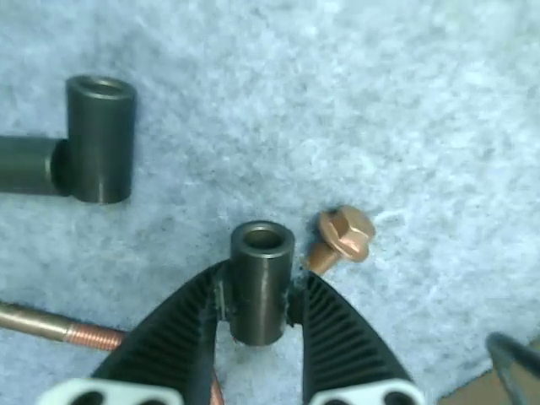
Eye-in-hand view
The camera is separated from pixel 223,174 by 4.9 in.
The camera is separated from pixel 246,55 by 4.2 in.
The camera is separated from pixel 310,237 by 5.3 in.
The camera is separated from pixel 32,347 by 6.7 in.
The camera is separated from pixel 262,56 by 4.2 in.
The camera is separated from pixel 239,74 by 4.3 in.
